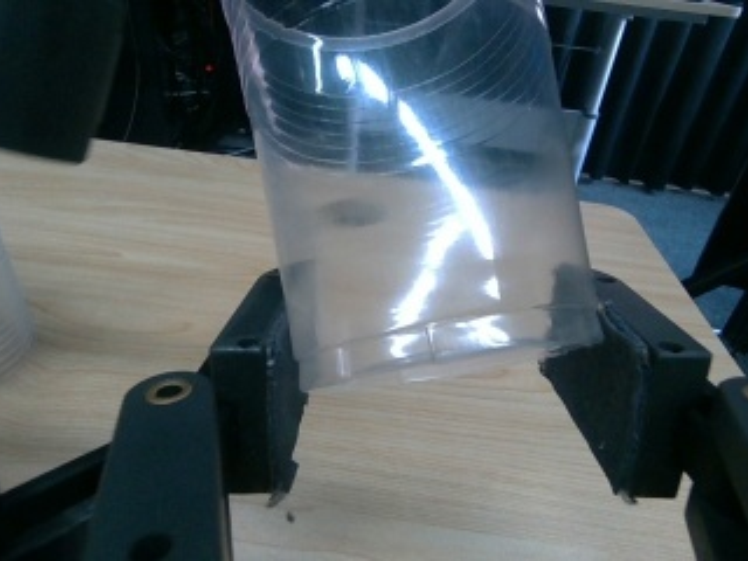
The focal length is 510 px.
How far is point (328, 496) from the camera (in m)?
0.20
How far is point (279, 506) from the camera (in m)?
0.20
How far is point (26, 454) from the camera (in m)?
0.21
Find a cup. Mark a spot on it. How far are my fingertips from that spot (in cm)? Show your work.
Where the fingertips would meet: at (422, 318), depth ≈ 11.2 cm
Cup: at (403, 89), depth ≈ 7.4 cm
Forward = object depth - fingertip depth = 7.4 - 11.2 = -3.8 cm
Right of the fingertips ≈ -0.6 cm
Down from the fingertips ≈ -3.6 cm
Straight-line distance = √(forward² + right² + down²) = √((-3.8)² + (-0.6)² + (-3.6)²) = 5.3 cm
